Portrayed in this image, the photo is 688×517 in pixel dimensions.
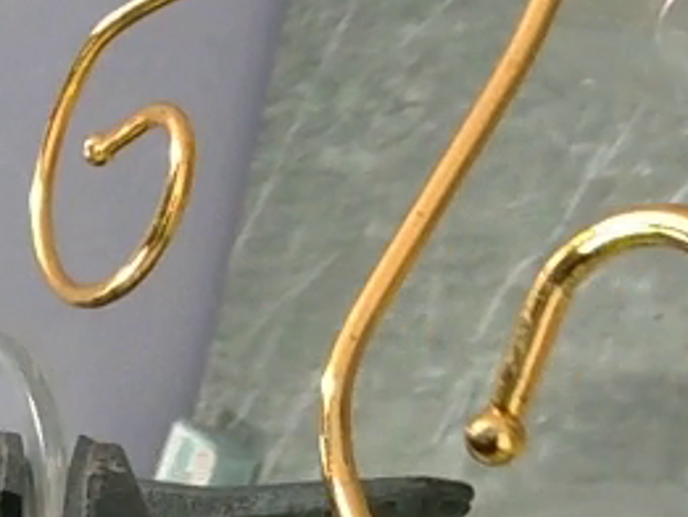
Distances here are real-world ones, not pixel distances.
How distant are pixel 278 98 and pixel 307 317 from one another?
0.523ft

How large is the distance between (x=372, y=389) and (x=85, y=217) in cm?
21.9

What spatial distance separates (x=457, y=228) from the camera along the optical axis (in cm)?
61.4

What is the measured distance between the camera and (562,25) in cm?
59.4

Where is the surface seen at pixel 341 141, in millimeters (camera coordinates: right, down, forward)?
(-4, -69, 701)

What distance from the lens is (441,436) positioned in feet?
1.926

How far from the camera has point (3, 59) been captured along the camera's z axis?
0.678m

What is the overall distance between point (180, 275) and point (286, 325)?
0.331ft

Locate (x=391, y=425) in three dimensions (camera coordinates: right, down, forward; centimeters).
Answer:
(2.3, 8.8, 61.4)

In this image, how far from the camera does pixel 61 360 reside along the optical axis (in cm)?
71.1

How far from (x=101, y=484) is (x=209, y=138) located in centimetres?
66.6

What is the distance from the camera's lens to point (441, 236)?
62.1cm

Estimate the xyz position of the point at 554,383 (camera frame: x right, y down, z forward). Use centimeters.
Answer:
(9.2, 5.7, 54.4)

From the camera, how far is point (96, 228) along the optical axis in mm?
719

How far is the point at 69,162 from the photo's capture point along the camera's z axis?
2.319ft

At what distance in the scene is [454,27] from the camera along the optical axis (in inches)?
25.61

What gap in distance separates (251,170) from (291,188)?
0.049 m
